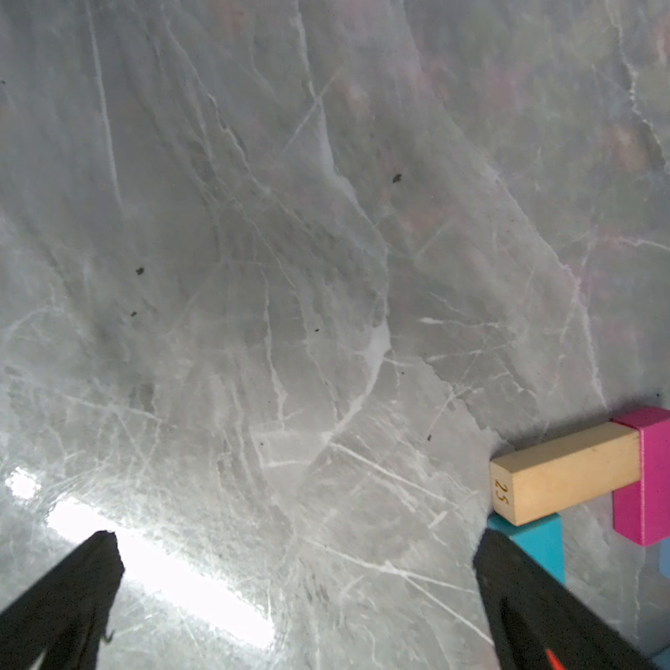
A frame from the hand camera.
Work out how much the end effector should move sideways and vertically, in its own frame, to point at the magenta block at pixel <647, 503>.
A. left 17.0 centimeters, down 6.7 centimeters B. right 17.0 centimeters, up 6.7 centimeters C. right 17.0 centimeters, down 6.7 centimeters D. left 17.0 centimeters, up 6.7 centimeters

C

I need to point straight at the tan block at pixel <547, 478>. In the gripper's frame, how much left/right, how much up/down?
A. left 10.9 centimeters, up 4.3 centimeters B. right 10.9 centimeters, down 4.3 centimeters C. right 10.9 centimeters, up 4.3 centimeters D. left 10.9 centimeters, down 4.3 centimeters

B

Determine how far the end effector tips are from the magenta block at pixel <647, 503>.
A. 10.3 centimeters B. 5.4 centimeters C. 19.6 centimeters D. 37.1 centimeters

C

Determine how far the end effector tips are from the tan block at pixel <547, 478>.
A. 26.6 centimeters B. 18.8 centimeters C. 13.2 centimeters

C

